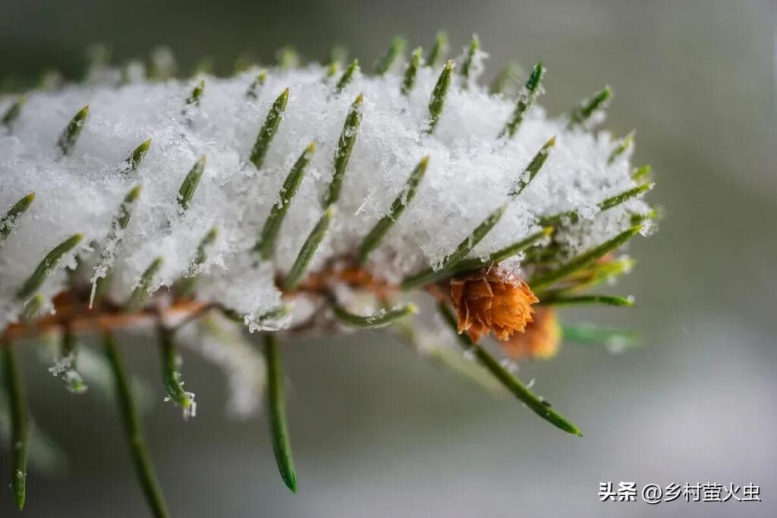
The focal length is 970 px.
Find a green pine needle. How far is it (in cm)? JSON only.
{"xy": [278, 412], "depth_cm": 7.2}
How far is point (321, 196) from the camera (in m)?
0.073
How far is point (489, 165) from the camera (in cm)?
7.1
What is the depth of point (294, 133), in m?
0.074
